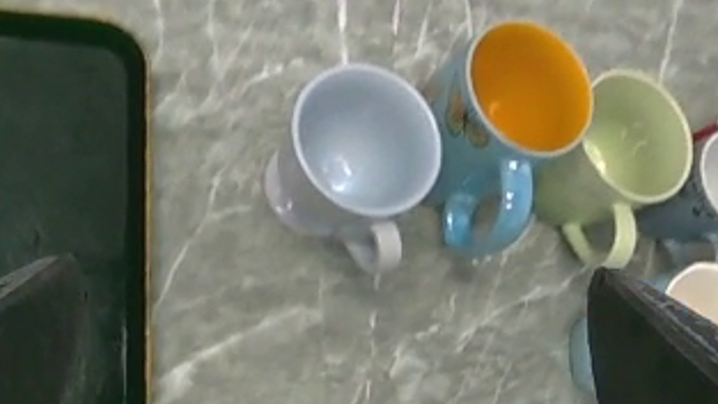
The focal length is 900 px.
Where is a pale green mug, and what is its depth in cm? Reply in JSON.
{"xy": [629, 164], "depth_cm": 60.2}
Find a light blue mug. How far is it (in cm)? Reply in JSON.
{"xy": [512, 95], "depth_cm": 55.1}
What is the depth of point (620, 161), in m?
0.61
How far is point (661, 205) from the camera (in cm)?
60.7
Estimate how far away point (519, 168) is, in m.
0.50
